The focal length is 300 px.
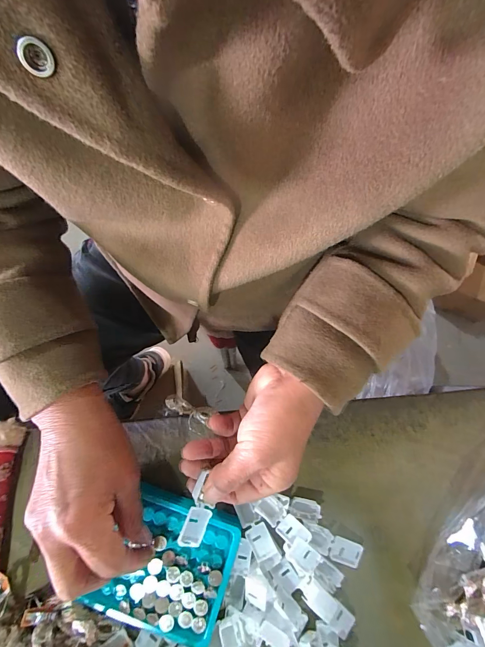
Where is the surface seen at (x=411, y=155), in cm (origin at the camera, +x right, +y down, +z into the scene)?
(8.1, -8.0, 14.4)

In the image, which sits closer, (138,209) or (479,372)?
(138,209)

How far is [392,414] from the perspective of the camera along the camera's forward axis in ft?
0.962

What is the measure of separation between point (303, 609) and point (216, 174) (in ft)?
1.160

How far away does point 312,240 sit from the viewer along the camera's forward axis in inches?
7.54

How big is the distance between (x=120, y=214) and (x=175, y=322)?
23.0 cm

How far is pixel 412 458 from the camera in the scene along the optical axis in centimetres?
28.5

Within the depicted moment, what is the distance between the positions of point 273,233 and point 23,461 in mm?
317

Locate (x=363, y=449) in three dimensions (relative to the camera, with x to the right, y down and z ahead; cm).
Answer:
(11.6, 12.1, 28.8)

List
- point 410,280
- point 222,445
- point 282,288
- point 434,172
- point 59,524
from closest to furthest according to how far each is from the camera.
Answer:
point 434,172, point 59,524, point 410,280, point 222,445, point 282,288

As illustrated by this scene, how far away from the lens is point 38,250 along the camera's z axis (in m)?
0.259

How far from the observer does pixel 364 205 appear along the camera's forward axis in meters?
0.166

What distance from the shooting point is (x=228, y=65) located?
12.4cm

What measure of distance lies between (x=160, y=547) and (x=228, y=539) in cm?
5.7

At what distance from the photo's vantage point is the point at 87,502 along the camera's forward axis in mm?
201

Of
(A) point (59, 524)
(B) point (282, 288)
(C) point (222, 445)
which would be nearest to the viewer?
(A) point (59, 524)

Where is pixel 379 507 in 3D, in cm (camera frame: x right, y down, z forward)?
(12.7, 17.0, 27.9)

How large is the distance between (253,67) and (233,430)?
239 mm

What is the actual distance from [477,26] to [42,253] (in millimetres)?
306

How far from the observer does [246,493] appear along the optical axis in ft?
0.786

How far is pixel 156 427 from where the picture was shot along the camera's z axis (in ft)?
0.979

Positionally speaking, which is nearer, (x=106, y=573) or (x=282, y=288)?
(x=106, y=573)

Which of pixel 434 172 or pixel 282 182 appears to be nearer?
pixel 434 172
